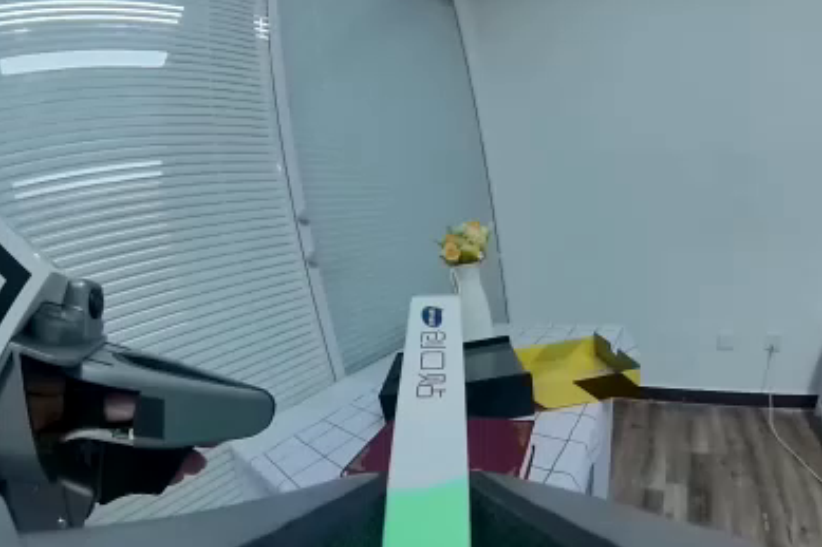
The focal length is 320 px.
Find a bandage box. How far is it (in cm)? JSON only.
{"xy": [432, 457], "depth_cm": 9.7}
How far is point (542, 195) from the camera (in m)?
1.512
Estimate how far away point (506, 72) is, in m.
1.409
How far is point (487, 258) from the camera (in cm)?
157.3
